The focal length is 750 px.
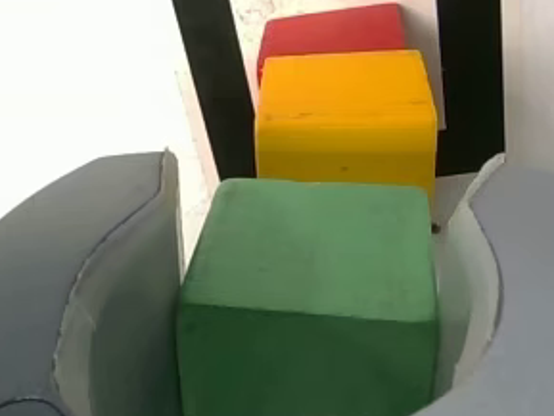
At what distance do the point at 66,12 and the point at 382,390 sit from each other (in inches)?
7.05

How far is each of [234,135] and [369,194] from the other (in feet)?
0.444

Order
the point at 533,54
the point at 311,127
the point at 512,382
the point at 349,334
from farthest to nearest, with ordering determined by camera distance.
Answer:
the point at 533,54 → the point at 311,127 → the point at 349,334 → the point at 512,382

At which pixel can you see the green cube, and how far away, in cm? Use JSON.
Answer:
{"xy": [309, 311], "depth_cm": 11.0}

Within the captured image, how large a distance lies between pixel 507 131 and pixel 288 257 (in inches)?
6.27

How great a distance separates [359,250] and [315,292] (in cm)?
1.2

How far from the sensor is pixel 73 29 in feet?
0.803

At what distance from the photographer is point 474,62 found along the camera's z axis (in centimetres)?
24.5

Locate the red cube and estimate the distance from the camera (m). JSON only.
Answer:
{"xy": [334, 33], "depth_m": 0.223}

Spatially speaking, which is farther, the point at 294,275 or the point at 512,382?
the point at 294,275

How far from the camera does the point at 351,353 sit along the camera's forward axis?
0.366ft

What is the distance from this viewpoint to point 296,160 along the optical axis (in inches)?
7.12

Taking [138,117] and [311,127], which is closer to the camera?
[311,127]

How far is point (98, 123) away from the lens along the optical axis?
0.264m

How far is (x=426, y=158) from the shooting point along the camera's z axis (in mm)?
177

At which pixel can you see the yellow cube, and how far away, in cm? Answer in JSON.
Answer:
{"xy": [346, 119], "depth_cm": 17.6}

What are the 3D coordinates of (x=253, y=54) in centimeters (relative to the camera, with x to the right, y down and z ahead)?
(-0.8, -5.0, 24.7)

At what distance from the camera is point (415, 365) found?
4.39 inches

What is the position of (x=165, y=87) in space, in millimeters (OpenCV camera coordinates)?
(-38, -41, 255)

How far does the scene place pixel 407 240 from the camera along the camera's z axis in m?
0.123
